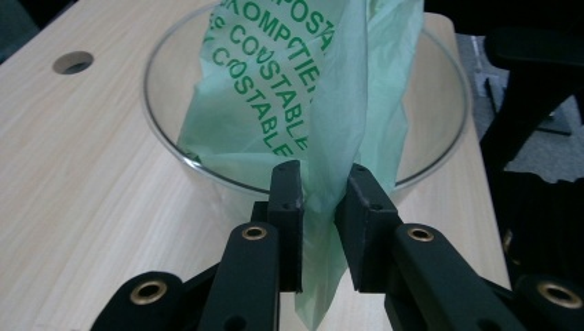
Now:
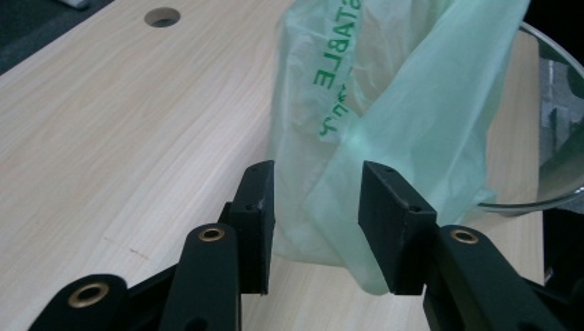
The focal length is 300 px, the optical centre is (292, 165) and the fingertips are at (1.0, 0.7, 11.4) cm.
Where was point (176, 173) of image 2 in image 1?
[114, 228]
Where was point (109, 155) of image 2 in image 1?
[32, 226]
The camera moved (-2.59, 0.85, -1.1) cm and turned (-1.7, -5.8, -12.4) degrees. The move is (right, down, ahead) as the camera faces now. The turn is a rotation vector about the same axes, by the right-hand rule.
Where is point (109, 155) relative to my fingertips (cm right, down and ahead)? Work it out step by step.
Same point in image 1: (32, 226)
Lens distortion: small
Corrected for the turn = (32, 226) rotated by (1.7, 5.8, 12.4) degrees = (76, 163)
Disparity in x = 76 − 109 = -33 px
Pixels from centre = 76 − 292 = -216 px
Depth = (focal length × move right − pixels from centre × move ahead) / disparity = (300 × (-2.59) − (-216) × (-1.1)) / (-33) = (-777 − 237.6) / (-33) = -1014.6 / (-33) = 30.7 cm
Right of the camera ≈ -18.9 cm
Down from the camera ≈ -1.1 cm
Offset = (right, down, depth) − fingertips = (-18.9, -1.1, 30.7) − (1.0, 0.7, 11.4) = (-19.9, -1.8, 19.3) cm
Would closing now pinch that exact spot? no
